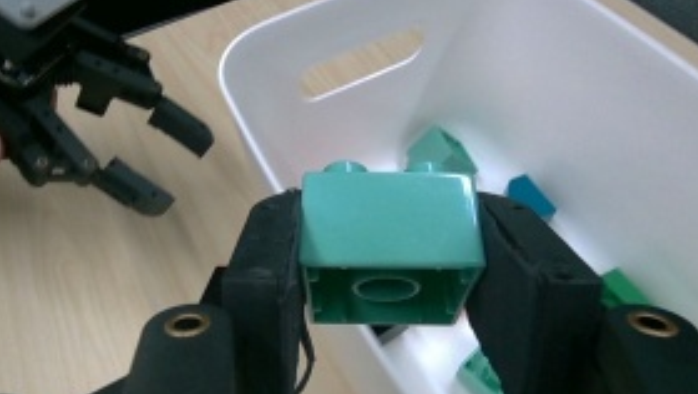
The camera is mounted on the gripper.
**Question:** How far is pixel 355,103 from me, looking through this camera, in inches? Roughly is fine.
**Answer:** 13

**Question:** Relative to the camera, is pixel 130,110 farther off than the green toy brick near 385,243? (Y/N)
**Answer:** Y.

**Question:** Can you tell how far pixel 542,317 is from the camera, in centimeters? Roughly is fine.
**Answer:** 7

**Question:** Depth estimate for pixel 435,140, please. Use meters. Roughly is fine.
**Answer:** 0.37

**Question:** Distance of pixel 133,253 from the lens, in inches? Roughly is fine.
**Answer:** 14

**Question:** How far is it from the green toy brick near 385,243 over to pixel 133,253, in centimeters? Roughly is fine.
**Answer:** 32

